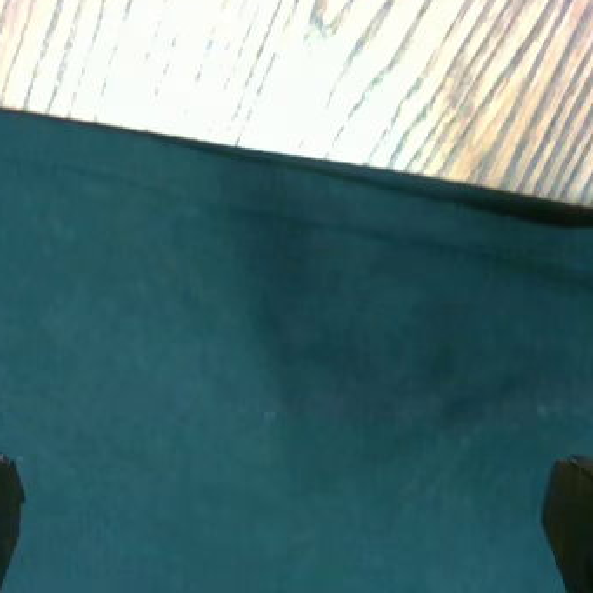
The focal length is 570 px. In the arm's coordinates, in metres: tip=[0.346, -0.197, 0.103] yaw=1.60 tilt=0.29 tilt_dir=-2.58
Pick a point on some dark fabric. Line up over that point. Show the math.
Dark fabric: at (284, 352)
Going straight down, the gripper lands at: (330, 322)
Offset right in the image: about -0.017 m
Offset up in the image: about -0.012 m
Image right, in the arm's axes = (cos(yaw), sin(yaw)) = (cos(1.60), sin(1.60)) = (-0.029, 1.000)
Image up, in the arm's axes = (-sin(yaw), cos(yaw)) = (-1.000, -0.029)
Move = offset right * image right + offset up * image up = -0.017 * (-0.029, 1.000) + (-0.012) * (-1.000, -0.029) = (0.012, -0.017) m
Target = tip + move = (0.346, -0.197) + (0.012, -0.017) = (0.358, -0.214) m
Distance to move = sqrt(0.012^2 + (-0.017)^2) = 0.021 m
Already lined up (within 0.02 m)? 0.021 >= 0.02, so no
